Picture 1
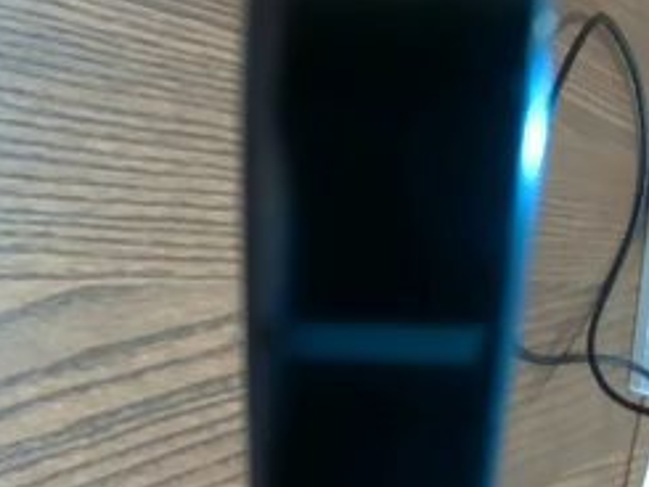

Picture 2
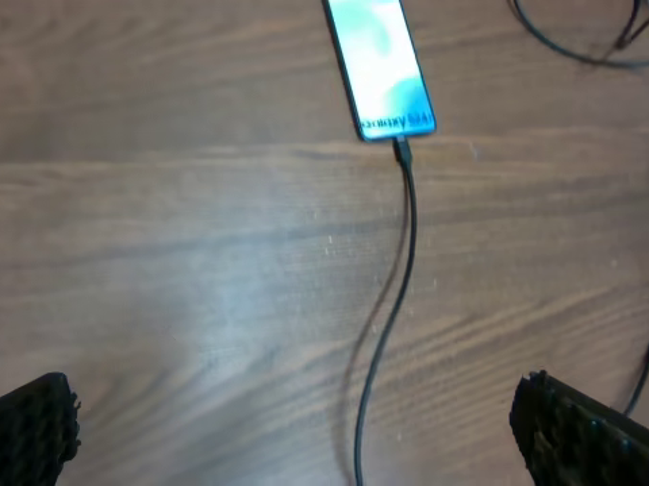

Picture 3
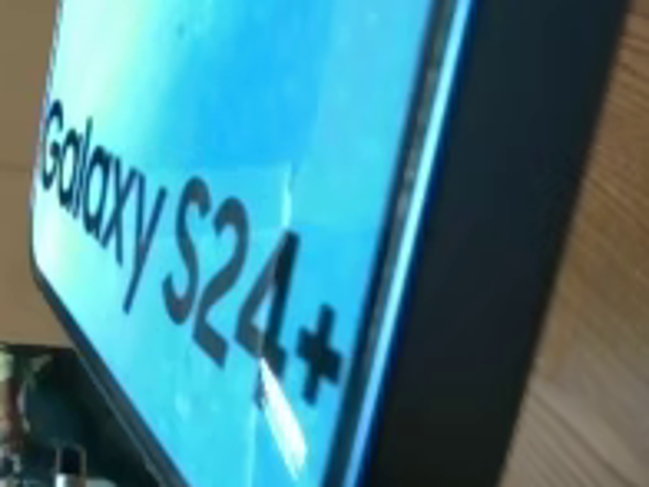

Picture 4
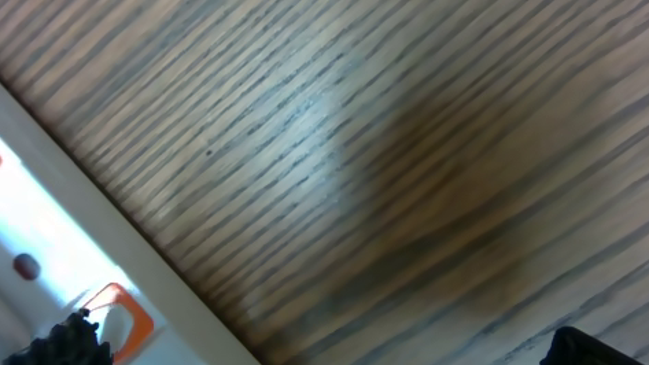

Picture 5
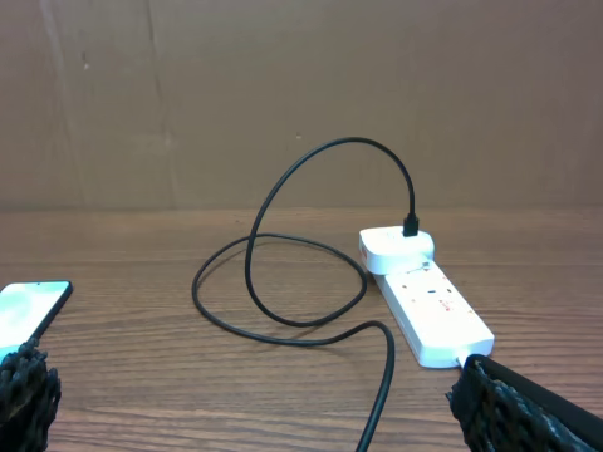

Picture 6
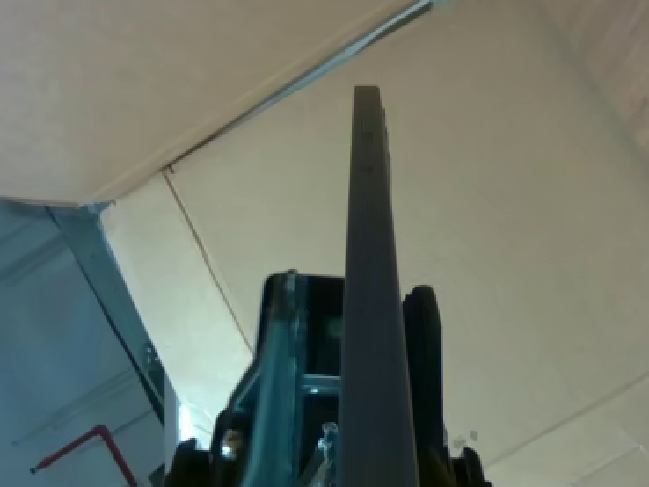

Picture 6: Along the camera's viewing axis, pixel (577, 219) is 796 millimetres out.
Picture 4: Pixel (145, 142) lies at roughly 126 millimetres from the camera.
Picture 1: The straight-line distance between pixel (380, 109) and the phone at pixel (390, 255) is 7 millimetres.
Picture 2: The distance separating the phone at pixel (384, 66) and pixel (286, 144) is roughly 120 millimetres.
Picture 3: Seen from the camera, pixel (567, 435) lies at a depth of 517 millimetres.
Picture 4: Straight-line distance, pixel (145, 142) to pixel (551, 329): 121 millimetres.
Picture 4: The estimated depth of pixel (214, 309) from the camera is 127 millimetres.
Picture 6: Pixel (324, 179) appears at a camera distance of 893 millimetres.
